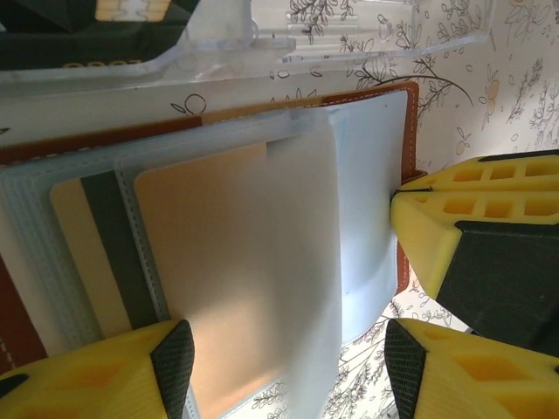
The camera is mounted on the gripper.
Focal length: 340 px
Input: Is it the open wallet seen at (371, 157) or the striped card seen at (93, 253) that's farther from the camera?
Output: open wallet
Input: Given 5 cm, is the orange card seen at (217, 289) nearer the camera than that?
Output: No
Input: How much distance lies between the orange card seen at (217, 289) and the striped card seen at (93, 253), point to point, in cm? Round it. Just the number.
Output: 3
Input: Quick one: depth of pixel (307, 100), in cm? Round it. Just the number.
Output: 11
